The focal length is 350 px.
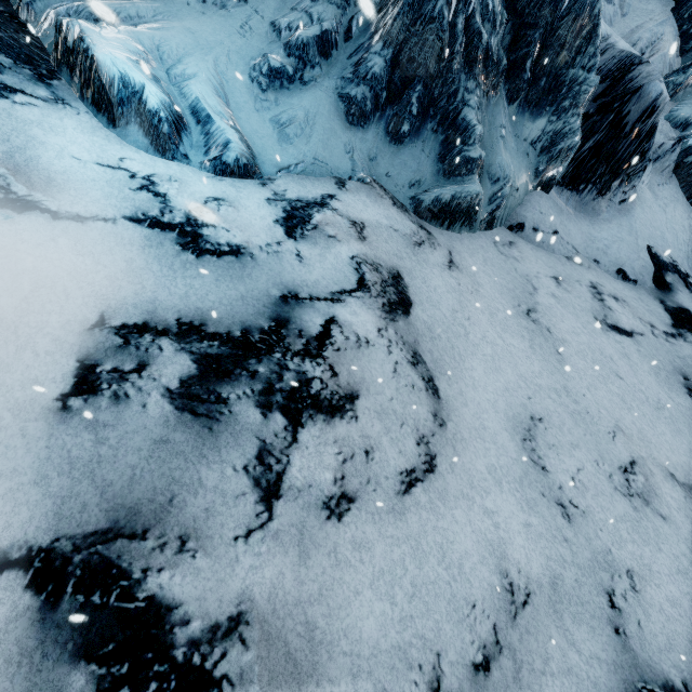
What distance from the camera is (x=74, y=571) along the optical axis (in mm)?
2307

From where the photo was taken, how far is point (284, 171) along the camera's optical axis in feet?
19.2

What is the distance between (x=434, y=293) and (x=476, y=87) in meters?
4.67

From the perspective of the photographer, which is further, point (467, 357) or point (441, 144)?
point (441, 144)

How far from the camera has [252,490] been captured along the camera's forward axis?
9.32 feet

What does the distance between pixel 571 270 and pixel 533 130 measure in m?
3.39

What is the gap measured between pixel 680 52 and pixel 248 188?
1698cm

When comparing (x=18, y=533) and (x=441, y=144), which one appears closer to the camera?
(x=18, y=533)

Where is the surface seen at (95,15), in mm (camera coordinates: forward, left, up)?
(5523, 3996, 5273)

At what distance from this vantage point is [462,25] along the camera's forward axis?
636cm

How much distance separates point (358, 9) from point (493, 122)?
137 inches

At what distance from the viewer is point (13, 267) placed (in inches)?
137

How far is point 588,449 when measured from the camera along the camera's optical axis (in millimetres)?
4805

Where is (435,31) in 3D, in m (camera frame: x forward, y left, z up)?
(6.12, -1.58, 5.55)

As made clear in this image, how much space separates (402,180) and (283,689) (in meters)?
7.29

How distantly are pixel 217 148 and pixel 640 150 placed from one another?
1078cm

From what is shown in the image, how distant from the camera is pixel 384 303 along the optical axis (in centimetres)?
474

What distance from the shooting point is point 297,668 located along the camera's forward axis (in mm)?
2311

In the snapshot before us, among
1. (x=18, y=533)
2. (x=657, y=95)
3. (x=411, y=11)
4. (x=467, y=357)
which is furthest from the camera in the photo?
(x=657, y=95)

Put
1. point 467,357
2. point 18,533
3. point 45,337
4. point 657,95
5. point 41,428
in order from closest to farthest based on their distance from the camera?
point 18,533 → point 41,428 → point 45,337 → point 467,357 → point 657,95

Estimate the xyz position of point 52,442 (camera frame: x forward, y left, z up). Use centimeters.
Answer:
(271, 230, -76)

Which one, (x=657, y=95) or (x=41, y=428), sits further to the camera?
(x=657, y=95)

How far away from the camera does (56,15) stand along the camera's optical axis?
5418 mm
